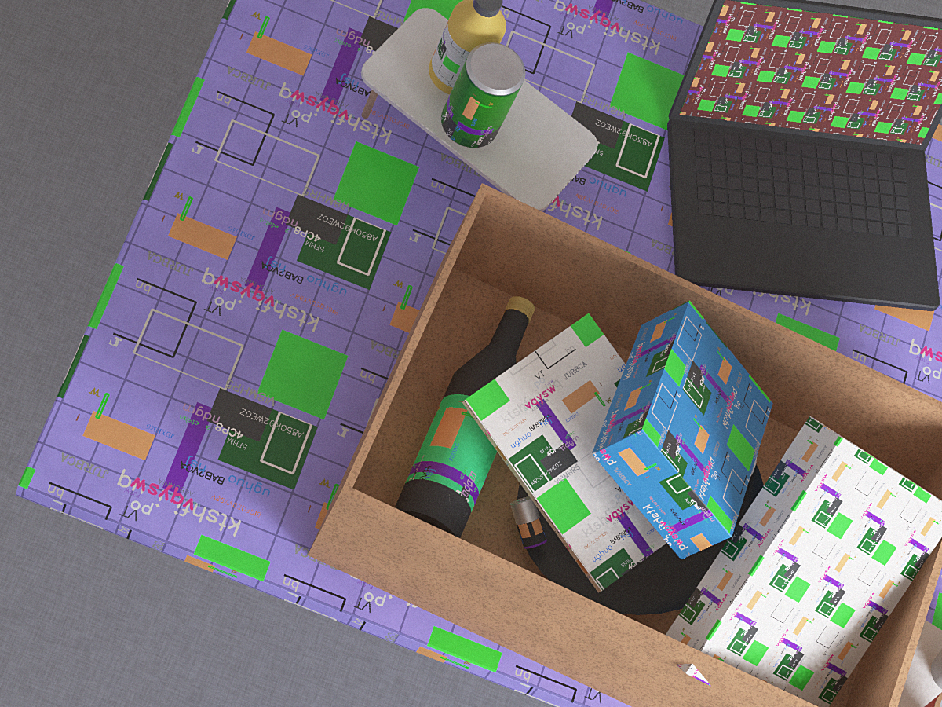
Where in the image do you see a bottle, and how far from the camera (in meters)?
(458,437), 2.884 meters

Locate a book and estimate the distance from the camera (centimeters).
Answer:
(558, 444), 285.5 centimeters

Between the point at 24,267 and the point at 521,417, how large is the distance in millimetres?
1284

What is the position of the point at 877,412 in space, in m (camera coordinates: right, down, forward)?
(0.442, 0.064, 2.989)

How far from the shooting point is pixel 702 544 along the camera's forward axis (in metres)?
2.78

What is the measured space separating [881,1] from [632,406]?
193.1cm

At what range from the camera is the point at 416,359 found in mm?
2998

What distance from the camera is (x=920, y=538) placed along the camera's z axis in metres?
2.85

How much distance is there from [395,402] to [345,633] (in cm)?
89.7

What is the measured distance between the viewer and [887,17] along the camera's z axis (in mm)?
3120

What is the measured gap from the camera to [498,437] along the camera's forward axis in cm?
284.2

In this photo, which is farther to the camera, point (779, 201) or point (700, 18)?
point (700, 18)

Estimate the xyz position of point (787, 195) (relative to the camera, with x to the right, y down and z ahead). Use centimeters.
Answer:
(36.9, -18.4, 320.6)

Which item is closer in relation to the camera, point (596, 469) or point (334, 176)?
point (596, 469)

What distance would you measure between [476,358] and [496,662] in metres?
0.33

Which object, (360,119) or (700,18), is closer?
(360,119)

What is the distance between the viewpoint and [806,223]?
10.483 ft

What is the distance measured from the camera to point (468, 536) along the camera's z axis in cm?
292.0

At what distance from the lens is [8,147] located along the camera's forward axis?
157.38 inches
